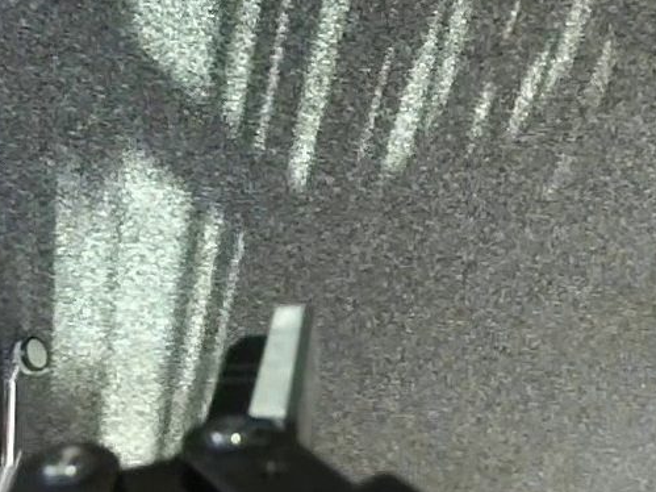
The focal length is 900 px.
Q1. How much distance separates the camera from pixel (550, 430)?
A1. 2.13 m

Q2. Depth-wise, pixel (409, 67) or pixel (639, 369): which comes first?
A2. pixel (409, 67)

Q3. If I'm looking through this camera, how far away is pixel (259, 78)?
A3. 1.51 m

Q4. How far away does pixel (405, 88) sit from the point where this was shot?
A4. 1.51 m

Q5. Can you measure pixel (46, 209) to pixel (639, 369)?
A5. 1.30 m

Q6. Could you estimate how far pixel (46, 209) is from the camera?
A6. 1.70 m

Q7. Roughly how far is pixel (550, 430) from pixel (642, 159) in the actual scene?
A7. 0.80 m

